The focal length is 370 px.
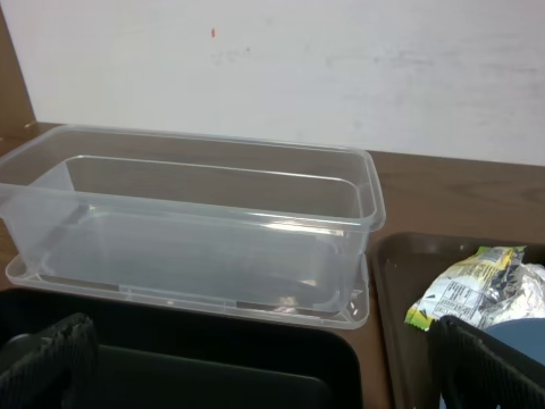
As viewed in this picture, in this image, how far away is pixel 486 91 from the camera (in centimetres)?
54.9

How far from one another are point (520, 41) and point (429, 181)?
0.224m

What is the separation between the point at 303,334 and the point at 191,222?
0.117 meters

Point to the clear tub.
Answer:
(181,216)

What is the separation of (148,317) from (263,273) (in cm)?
9.5

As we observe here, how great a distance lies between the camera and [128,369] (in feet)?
0.864

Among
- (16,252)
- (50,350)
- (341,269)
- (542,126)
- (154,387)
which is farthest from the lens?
(542,126)

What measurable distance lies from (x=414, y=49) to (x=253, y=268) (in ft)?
1.384

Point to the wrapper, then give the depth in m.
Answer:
(481, 290), 0.305 m

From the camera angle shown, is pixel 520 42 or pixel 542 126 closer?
pixel 520 42

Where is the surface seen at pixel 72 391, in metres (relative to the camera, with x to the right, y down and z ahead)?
(-0.045, 0.042, 0.080)

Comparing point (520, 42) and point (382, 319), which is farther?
point (520, 42)

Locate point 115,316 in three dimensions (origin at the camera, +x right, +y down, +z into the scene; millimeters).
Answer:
(-116, 82, 266)

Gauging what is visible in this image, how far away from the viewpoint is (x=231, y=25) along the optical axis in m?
0.550

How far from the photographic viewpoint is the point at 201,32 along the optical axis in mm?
561

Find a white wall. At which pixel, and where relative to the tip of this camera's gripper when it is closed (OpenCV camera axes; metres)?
(351, 68), offset (0.122, -0.238, 0.463)

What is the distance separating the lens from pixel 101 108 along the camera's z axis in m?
0.650

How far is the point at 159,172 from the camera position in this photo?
405 mm

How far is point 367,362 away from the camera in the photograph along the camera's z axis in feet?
0.905

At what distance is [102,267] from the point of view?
0.326 m
